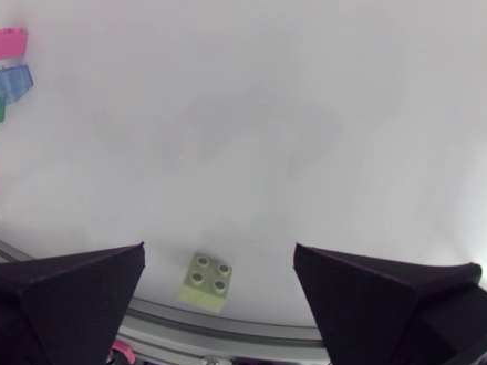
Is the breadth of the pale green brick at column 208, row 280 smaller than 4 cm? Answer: Yes.
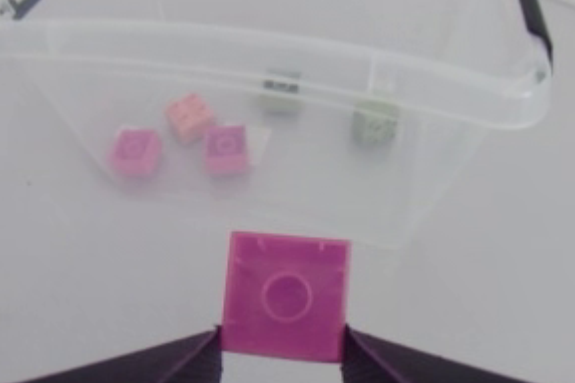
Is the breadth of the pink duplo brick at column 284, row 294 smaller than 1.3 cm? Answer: No.
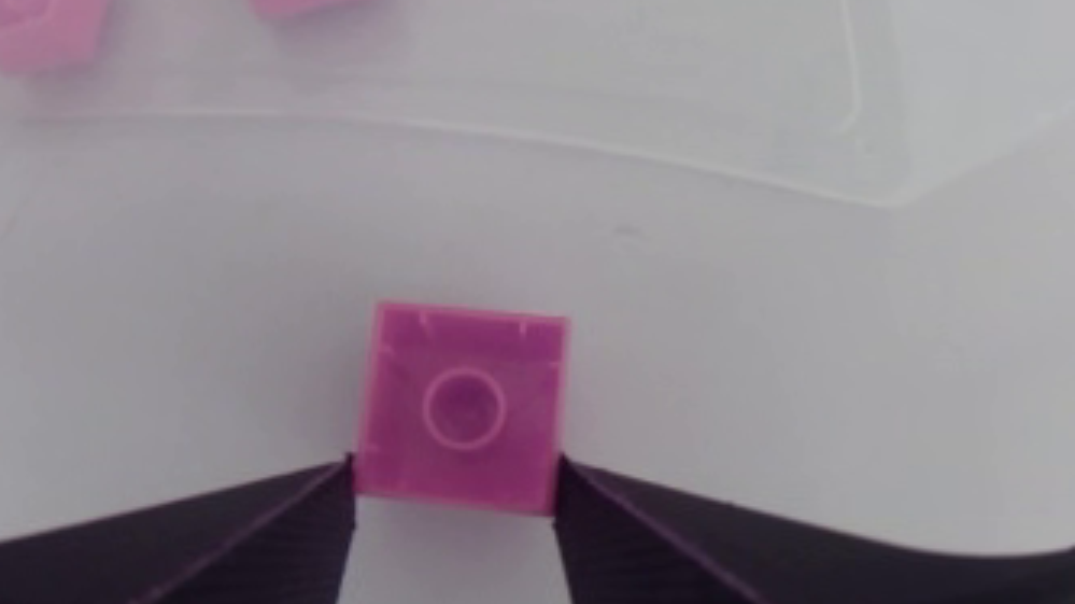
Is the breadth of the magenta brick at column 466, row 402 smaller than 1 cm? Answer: No.
